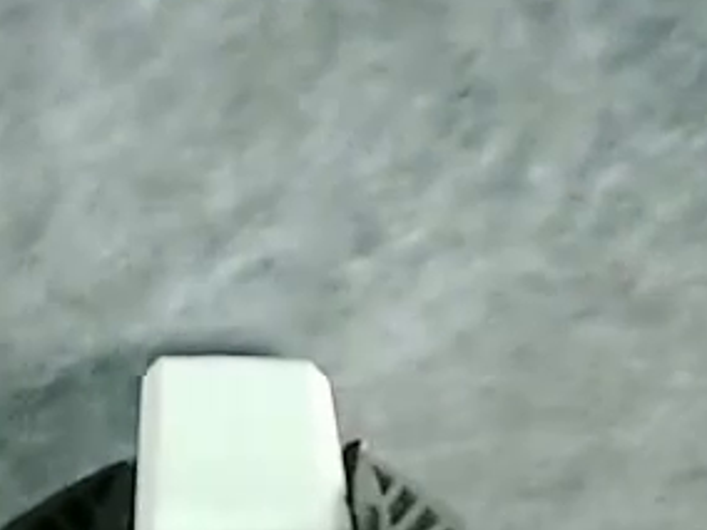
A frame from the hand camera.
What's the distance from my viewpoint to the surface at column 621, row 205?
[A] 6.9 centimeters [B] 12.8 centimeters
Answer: B
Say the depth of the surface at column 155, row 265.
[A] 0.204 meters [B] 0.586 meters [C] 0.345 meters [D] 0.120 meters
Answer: D
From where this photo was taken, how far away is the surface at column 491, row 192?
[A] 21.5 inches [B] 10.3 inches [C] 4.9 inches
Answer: C
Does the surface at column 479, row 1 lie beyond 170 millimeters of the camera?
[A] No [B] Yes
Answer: A
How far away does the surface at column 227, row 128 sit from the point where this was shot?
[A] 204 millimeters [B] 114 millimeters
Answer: B
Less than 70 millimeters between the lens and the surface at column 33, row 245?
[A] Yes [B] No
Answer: B
